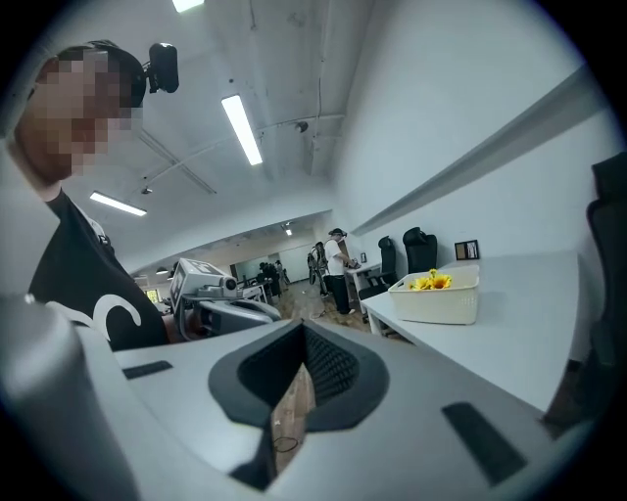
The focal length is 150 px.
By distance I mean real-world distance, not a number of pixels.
Input: Estimate the distance that separates the point at [188, 164] and the point at [420, 236].
Output: 3.58 m
Input: From the point at [324, 305], how far is the point at [254, 167]?
Output: 3.41 m
Input: Based on this photo, what's the distance between the point at [240, 267] and the point at [170, 258]?
Output: 2.20 m
Input: Between the point at [170, 258] and the point at [420, 236], which is further from where the shot was taken?
Output: the point at [170, 258]
